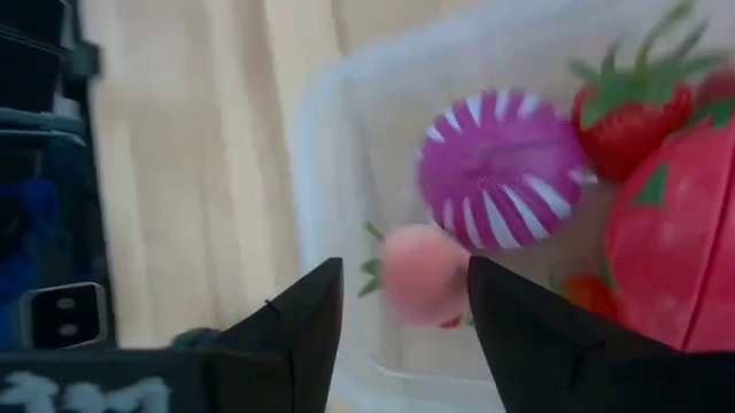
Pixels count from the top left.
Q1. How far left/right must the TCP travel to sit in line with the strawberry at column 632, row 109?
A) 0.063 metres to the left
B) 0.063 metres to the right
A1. B)

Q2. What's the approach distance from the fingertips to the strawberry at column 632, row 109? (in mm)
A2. 11 millimetres

